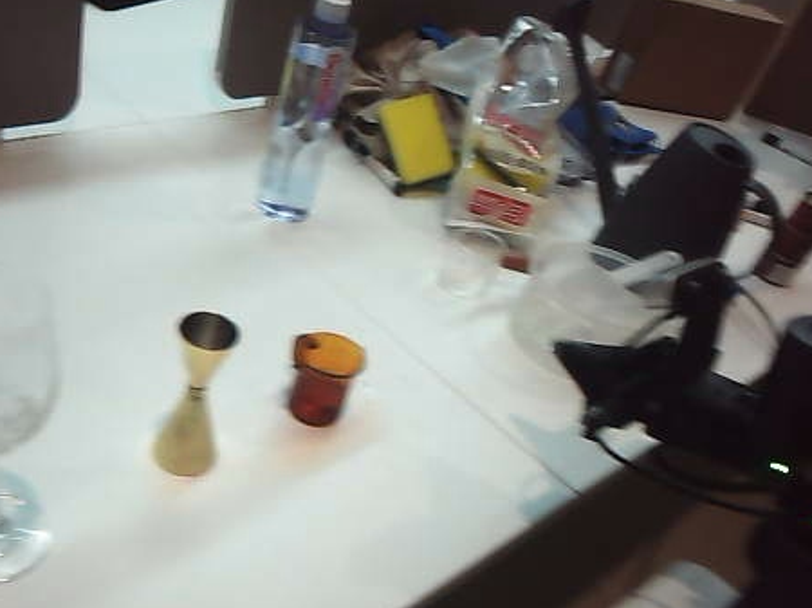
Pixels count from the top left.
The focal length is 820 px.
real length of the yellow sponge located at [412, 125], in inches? 4.0 inches
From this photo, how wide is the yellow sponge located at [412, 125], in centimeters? 7.2 centimeters
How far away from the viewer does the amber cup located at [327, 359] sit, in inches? 26.6 inches
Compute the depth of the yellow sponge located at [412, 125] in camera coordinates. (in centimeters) 103.1 centimeters
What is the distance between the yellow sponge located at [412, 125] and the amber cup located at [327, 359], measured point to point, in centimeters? 49.2 centimeters
